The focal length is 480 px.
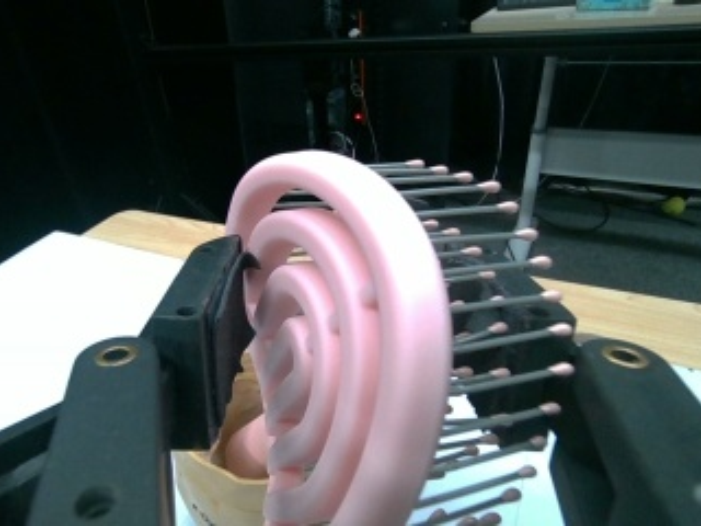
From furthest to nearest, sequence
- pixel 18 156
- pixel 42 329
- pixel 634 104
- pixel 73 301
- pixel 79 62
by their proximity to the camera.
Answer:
pixel 634 104 > pixel 79 62 > pixel 18 156 > pixel 73 301 > pixel 42 329

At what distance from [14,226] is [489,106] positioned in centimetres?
144.0

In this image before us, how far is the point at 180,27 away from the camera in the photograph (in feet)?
4.138

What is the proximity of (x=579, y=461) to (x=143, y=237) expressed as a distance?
52.2 cm

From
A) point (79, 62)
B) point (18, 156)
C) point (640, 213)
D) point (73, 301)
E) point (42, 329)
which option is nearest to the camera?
point (42, 329)

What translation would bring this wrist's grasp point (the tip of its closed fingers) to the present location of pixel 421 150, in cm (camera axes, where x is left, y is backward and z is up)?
(-25.2, -162.7, 41.1)

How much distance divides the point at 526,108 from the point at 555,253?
1.557 ft

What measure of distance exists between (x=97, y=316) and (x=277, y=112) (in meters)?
1.196

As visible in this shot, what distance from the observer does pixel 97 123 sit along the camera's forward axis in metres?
1.284

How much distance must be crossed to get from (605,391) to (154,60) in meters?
1.426

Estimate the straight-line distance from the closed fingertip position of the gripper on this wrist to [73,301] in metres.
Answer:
0.376

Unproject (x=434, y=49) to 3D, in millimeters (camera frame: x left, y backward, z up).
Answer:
(-161, -940, 415)

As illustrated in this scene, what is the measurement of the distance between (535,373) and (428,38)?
99.0cm

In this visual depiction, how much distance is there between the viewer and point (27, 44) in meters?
1.070

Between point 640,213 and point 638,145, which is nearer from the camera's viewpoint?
point 638,145

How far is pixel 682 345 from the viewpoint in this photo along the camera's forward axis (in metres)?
0.349

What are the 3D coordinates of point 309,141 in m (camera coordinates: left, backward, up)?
(0.145, -1.647, 0.422)

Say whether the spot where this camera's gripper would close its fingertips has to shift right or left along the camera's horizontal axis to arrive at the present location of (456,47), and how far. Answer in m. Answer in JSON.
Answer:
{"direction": "right", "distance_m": 0.202}

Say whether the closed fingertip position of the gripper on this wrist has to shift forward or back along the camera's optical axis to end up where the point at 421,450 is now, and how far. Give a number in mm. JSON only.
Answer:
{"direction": "back", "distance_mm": 49}

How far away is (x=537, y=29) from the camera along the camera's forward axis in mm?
898

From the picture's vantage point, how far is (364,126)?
196.6cm

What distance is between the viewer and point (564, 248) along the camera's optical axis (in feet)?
5.426

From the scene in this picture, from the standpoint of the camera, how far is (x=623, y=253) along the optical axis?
1617 mm

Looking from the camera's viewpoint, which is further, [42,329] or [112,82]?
[112,82]

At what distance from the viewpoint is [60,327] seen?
0.369m

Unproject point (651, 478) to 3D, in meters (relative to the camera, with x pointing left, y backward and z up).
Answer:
(-0.032, -0.054, -0.023)

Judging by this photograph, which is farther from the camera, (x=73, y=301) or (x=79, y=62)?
(x=79, y=62)
